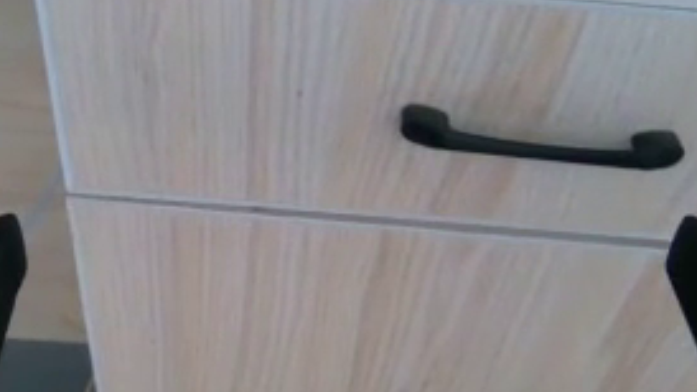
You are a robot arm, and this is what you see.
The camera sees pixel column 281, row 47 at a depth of 0.362 metres.
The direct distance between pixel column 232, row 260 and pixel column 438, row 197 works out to 0.114 metres.
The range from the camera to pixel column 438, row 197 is 0.424 metres.
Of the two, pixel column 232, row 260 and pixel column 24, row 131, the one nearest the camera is pixel column 232, row 260.
